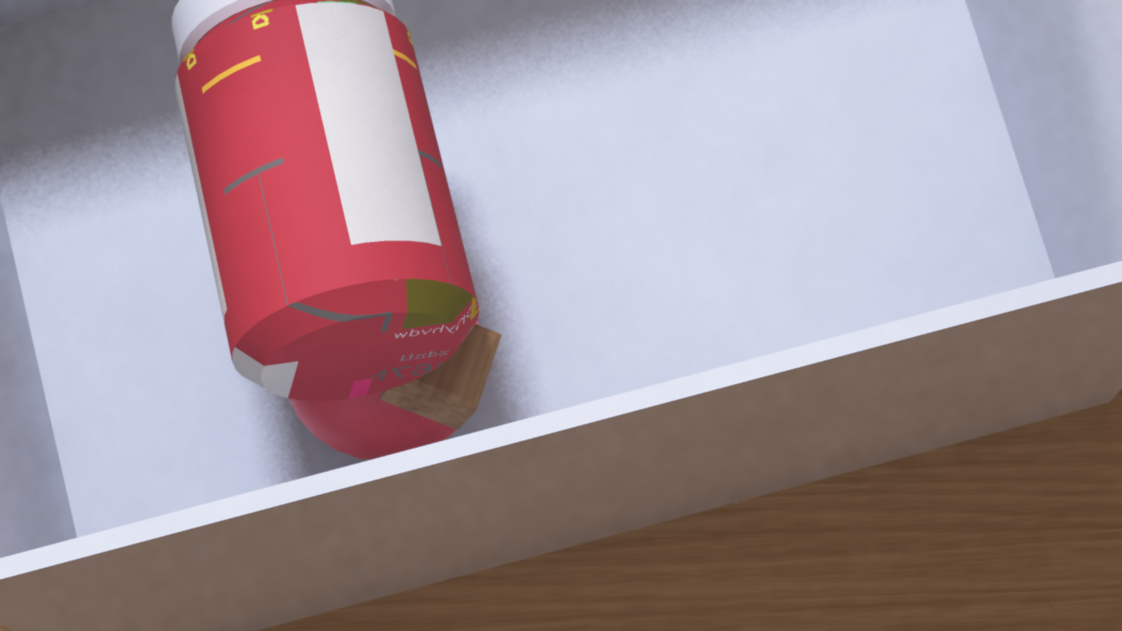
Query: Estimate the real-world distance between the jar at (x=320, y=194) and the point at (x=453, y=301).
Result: Around 41 mm.
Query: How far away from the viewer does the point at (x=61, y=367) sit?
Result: Around 757 mm.
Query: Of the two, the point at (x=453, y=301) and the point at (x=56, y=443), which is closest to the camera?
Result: The point at (x=453, y=301).
